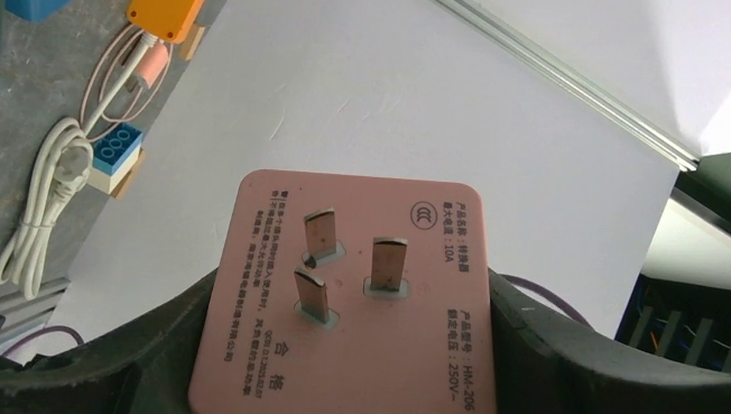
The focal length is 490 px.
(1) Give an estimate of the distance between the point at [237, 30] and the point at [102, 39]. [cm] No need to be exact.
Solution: ~40 cm
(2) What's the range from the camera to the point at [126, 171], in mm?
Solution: The point at [126, 171] sits about 590 mm away.
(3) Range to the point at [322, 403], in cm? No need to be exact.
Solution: It's 9 cm away.
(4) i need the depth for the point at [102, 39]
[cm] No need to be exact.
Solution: It's roughly 42 cm from the lens.
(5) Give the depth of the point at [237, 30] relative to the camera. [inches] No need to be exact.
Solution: 31 in from the camera.
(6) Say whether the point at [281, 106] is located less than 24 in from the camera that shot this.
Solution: No
